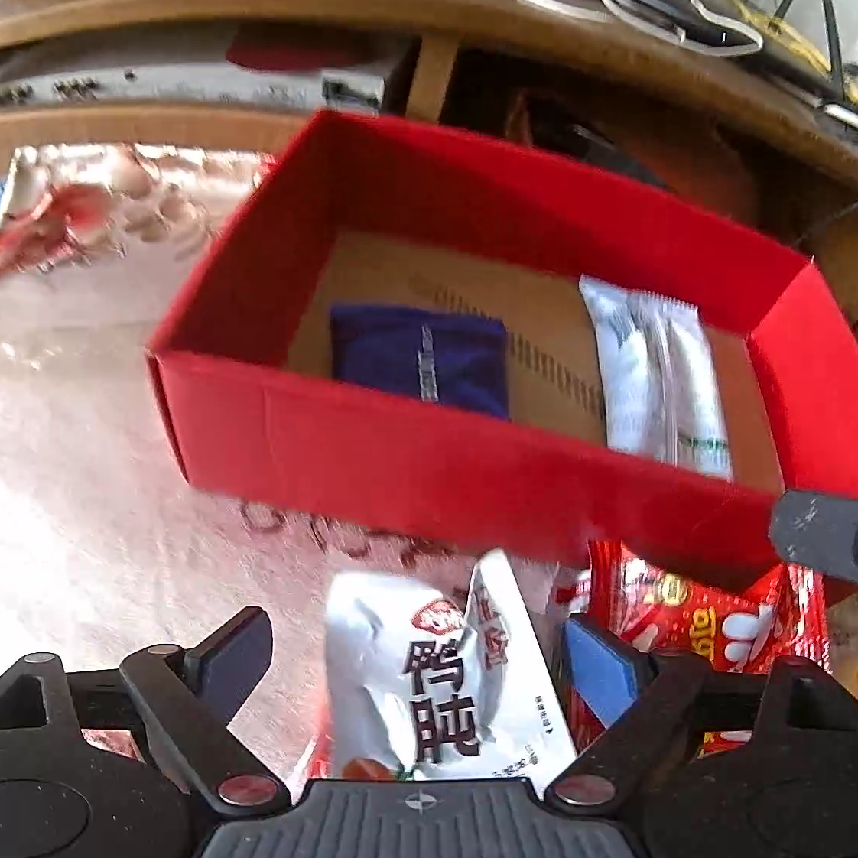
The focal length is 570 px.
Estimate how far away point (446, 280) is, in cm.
27.7
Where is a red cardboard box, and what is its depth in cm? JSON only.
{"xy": [372, 210], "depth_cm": 27.6}
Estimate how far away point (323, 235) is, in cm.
26.7
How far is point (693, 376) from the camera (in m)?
0.243
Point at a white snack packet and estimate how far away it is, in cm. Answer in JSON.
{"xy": [436, 690], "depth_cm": 13.5}
